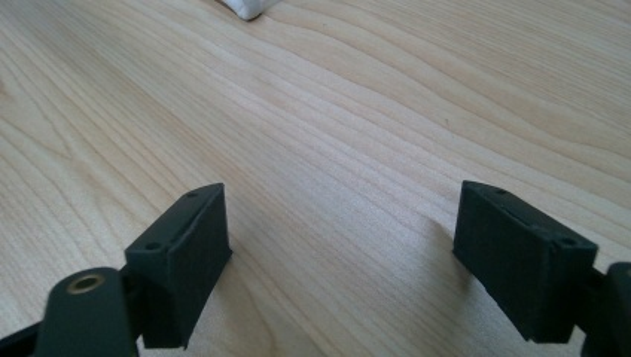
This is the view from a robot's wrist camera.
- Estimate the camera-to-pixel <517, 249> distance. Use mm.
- 67 mm.
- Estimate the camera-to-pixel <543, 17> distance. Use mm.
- 162 mm.
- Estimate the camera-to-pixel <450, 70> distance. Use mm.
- 143 mm.
